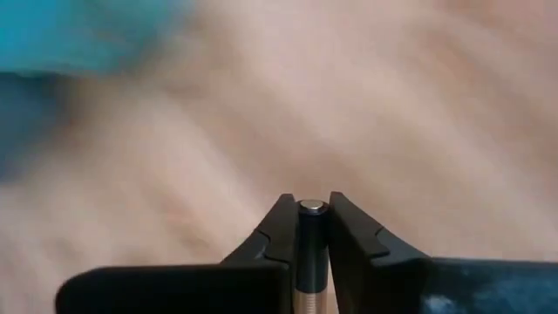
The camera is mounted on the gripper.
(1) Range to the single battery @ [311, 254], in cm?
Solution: 9.1 cm.
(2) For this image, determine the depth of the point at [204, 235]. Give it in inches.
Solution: 6.9 in.
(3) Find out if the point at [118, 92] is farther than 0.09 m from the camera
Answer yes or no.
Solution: Yes.
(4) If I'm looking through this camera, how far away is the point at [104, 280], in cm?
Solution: 3.3 cm.
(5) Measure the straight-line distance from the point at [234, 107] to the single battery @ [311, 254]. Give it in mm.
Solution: 97 mm.
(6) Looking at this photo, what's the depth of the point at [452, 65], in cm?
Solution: 12.0 cm.
